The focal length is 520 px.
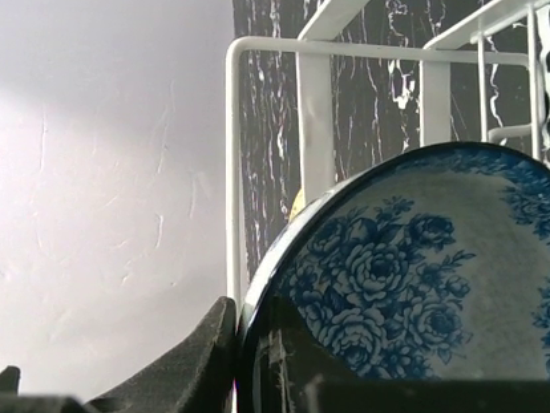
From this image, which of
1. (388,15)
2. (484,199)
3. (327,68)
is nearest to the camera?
(484,199)

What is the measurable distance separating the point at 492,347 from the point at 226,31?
859 mm

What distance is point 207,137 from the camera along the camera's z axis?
3.050ft

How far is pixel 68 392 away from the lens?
0.864 meters

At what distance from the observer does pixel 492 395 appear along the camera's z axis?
1.31 inches

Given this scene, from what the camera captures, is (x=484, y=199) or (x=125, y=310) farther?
(x=125, y=310)

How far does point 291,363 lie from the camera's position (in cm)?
9.1

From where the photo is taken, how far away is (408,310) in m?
0.176

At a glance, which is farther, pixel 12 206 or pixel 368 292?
pixel 12 206

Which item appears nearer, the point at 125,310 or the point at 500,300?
the point at 500,300

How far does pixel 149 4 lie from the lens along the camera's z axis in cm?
91.4

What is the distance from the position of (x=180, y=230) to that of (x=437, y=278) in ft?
2.533

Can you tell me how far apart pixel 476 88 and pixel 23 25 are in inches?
32.09

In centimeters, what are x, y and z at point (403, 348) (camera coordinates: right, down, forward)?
(4.5, 4.9, 17.8)

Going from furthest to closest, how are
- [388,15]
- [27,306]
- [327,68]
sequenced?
[27,306], [388,15], [327,68]

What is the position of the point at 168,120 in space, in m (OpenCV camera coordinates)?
(-0.184, -0.147, 0.916)

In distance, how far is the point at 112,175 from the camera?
0.892m

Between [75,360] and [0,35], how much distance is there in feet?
1.786

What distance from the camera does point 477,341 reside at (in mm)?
179

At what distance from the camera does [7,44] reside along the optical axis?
2.830ft

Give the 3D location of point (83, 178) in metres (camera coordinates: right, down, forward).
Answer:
(-0.320, -0.046, 0.882)

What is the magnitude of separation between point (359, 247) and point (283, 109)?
0.495 metres

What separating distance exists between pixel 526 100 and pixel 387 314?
0.134m
